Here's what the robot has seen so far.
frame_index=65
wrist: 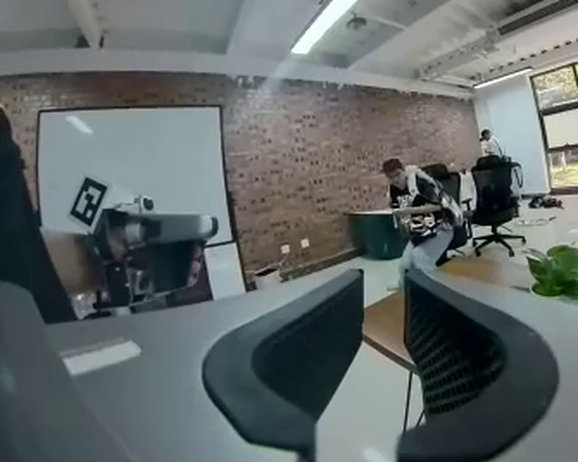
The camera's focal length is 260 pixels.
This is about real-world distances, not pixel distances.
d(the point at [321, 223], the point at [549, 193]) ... 449 cm
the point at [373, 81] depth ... 340 cm
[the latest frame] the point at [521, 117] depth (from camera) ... 330 cm
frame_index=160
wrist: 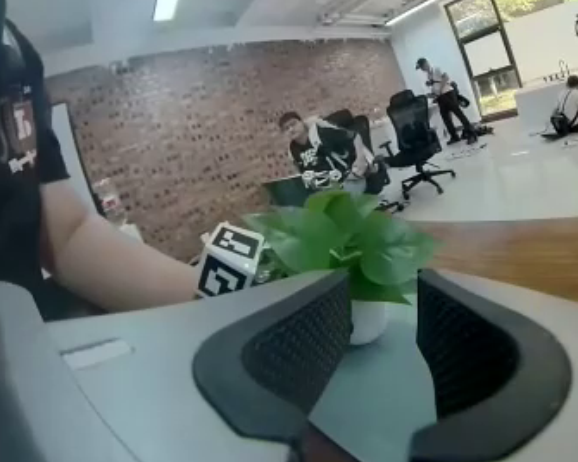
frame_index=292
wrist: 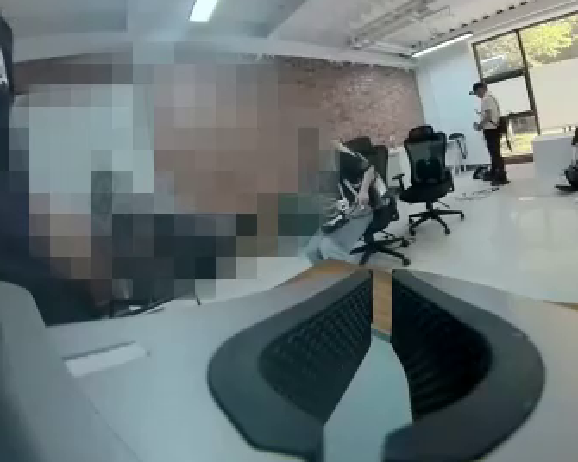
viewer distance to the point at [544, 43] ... 213 cm
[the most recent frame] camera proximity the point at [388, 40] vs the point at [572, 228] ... the point at [572, 228]
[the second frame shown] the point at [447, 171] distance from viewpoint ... 240 cm
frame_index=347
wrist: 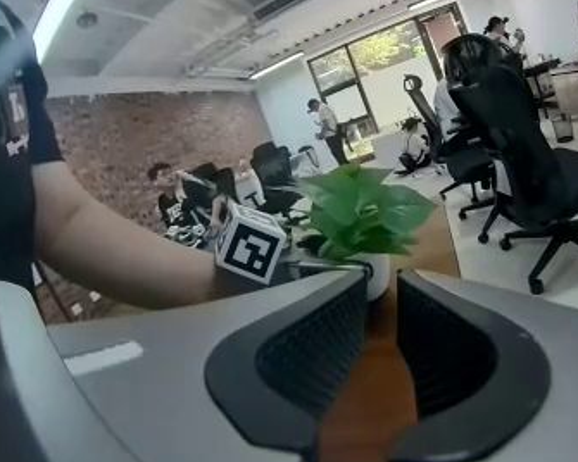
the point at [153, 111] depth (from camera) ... 362 cm
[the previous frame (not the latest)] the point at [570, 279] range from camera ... 104 cm
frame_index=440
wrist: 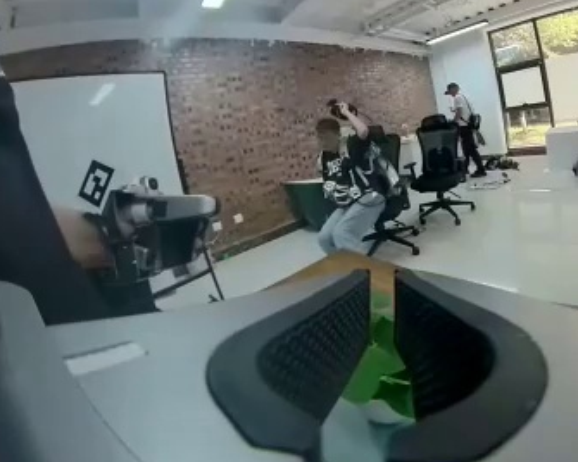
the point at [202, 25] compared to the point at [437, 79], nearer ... the point at [202, 25]
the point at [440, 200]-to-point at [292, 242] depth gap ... 75 cm
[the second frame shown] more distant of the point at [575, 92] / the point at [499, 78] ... the point at [499, 78]
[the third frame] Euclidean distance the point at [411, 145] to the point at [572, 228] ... 186 cm
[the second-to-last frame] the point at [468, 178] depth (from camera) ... 119 cm
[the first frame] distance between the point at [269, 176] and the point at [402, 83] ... 281 cm
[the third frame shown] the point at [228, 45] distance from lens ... 275 cm
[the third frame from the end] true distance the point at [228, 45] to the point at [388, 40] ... 291 cm
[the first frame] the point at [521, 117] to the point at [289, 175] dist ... 458 cm
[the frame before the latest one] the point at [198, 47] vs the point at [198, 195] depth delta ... 102 cm
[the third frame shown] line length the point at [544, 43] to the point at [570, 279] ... 438 cm
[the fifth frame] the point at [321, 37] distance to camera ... 310 cm
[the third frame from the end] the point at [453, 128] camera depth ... 413 cm
